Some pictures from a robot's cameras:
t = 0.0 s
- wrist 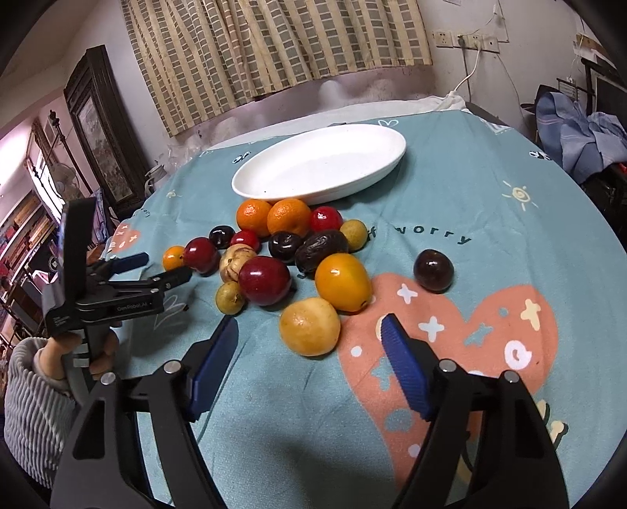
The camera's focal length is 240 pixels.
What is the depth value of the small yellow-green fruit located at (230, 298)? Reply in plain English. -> The small yellow-green fruit located at (230, 298) appears at a camera distance of 19.0 cm.
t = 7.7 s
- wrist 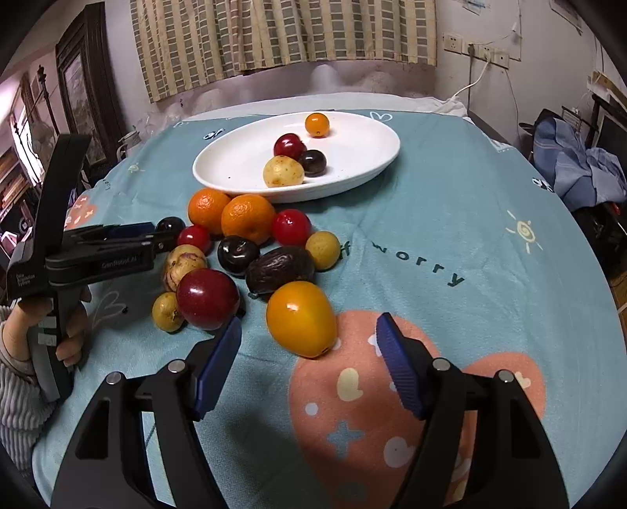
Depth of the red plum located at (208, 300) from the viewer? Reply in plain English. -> The camera sees the red plum located at (208, 300) at a depth of 13.0 cm.
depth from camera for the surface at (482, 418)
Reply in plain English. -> The z-distance from the camera to the surface at (482, 418) is 5.1 cm.
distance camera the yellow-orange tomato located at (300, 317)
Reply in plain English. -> Relative to the camera, the yellow-orange tomato located at (300, 317) sits at a depth of 11.6 cm.
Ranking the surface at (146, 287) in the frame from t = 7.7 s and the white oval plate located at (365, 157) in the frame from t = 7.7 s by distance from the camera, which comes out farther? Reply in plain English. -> As for the surface at (146, 287) in the frame from t = 7.7 s and the white oval plate located at (365, 157) in the frame from t = 7.7 s, the farther away is the white oval plate located at (365, 157) in the frame from t = 7.7 s.
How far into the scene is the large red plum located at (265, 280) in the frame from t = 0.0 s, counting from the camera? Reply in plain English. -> Judging by eye, the large red plum located at (265, 280) in the frame from t = 0.0 s is 17.5 cm from the camera.
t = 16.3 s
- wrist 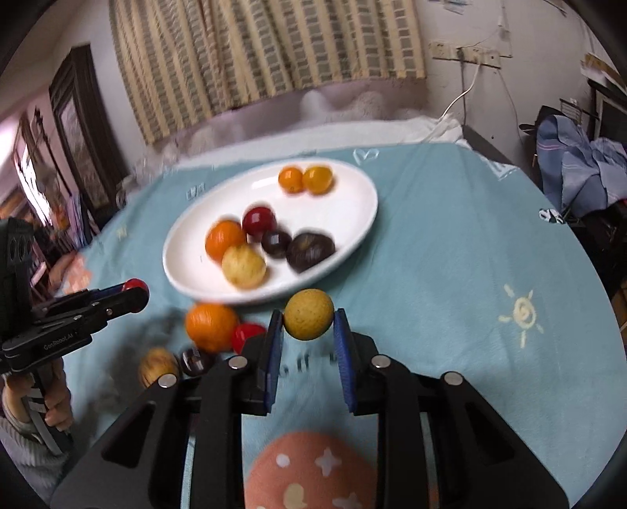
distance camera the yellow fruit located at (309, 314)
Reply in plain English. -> The image puts the yellow fruit located at (309, 314) at a depth of 11.2 cm.
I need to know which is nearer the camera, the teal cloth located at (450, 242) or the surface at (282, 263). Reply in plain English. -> From the camera's viewpoint, the closer of the teal cloth located at (450, 242) and the surface at (282, 263) is the teal cloth located at (450, 242).
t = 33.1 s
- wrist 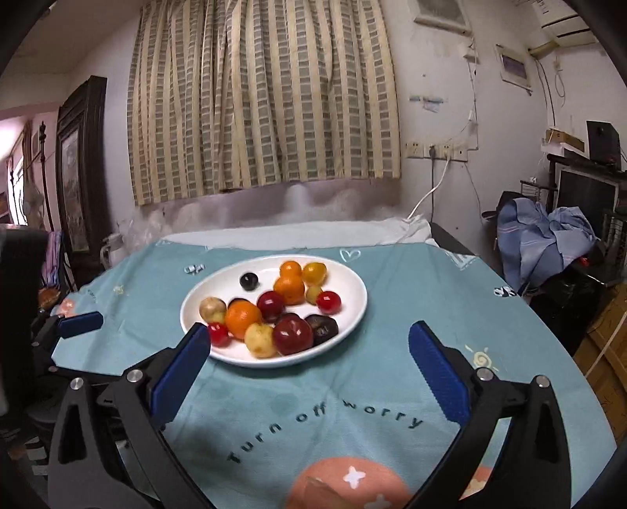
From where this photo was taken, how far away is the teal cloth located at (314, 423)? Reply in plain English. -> The teal cloth located at (314, 423) sits 17.2 cm from the camera.
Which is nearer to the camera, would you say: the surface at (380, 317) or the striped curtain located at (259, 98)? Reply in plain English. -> When the surface at (380, 317) and the striped curtain located at (259, 98) are compared by distance to the camera, the closer is the surface at (380, 317).
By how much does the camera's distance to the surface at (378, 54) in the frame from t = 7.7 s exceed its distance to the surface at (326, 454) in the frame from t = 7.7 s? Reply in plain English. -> The additional distance from the camera to the surface at (378, 54) in the frame from t = 7.7 s, beyond the surface at (326, 454) in the frame from t = 7.7 s, is 54.7 cm.
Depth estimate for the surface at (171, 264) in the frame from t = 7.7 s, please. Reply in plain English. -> The surface at (171, 264) in the frame from t = 7.7 s lies at roughly 16.1 cm from the camera.
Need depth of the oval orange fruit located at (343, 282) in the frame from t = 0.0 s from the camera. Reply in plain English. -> The depth of the oval orange fruit located at (343, 282) in the frame from t = 0.0 s is 15.3 cm.
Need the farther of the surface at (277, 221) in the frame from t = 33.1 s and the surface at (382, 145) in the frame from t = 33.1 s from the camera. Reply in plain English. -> Comparing the surface at (277, 221) in the frame from t = 33.1 s with the surface at (382, 145) in the frame from t = 33.1 s, the object at greater depth is the surface at (277, 221) in the frame from t = 33.1 s.
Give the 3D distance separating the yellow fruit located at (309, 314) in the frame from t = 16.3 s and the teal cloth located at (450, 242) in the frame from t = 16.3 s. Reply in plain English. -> The vector from the yellow fruit located at (309, 314) in the frame from t = 16.3 s to the teal cloth located at (450, 242) in the frame from t = 16.3 s has a length of 15.1 cm.
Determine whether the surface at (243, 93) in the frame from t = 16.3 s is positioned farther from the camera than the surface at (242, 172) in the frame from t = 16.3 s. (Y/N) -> Y
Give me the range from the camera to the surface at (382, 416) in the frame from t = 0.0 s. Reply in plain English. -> The surface at (382, 416) in the frame from t = 0.0 s has a depth from the camera of 10.5 cm.
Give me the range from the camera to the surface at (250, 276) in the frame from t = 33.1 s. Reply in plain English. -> From the lens, the surface at (250, 276) in the frame from t = 33.1 s is about 38.5 cm away.
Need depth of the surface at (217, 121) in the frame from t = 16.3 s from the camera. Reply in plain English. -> The z-distance from the camera to the surface at (217, 121) in the frame from t = 16.3 s is 101.9 cm.
